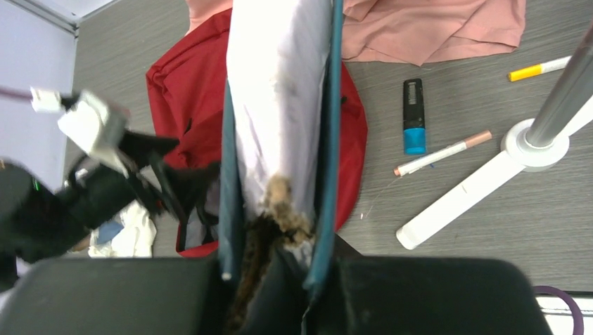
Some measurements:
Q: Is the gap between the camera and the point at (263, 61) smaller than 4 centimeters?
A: Nope.
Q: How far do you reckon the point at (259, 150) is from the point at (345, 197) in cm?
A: Measured point to point, the point at (259, 150) and the point at (345, 197) are 35.6 centimeters apart.
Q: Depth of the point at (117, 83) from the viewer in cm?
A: Relative to the camera, the point at (117, 83) sits at a depth of 72.8 centimeters.
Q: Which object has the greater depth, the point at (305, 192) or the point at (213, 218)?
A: Of the point at (305, 192) and the point at (213, 218), the one farther from the camera is the point at (213, 218).
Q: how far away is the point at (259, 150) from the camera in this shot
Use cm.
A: The camera sees the point at (259, 150) at a depth of 7.0 centimeters.
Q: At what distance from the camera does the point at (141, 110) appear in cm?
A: Along the camera's viewing axis, the point at (141, 110) is 67.0 centimeters out.
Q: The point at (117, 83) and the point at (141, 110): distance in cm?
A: The point at (141, 110) lies at a distance from the point at (117, 83) of about 13.0 centimeters.
